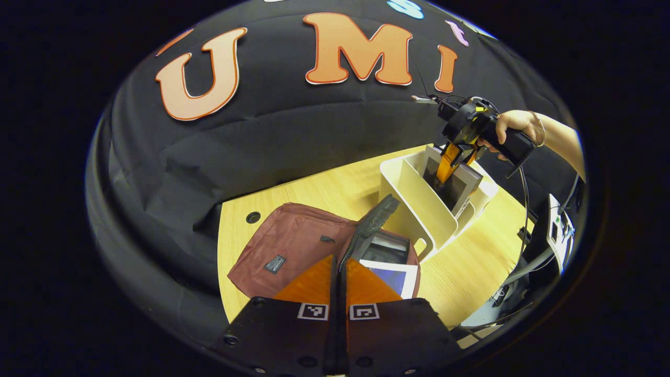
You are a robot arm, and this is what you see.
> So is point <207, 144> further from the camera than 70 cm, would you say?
No.
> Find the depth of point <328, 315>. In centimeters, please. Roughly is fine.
6
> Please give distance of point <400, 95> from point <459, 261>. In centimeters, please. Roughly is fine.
64
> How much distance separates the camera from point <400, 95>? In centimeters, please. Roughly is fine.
48
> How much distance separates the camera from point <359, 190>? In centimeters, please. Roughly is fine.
58
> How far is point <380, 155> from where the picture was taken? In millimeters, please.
707
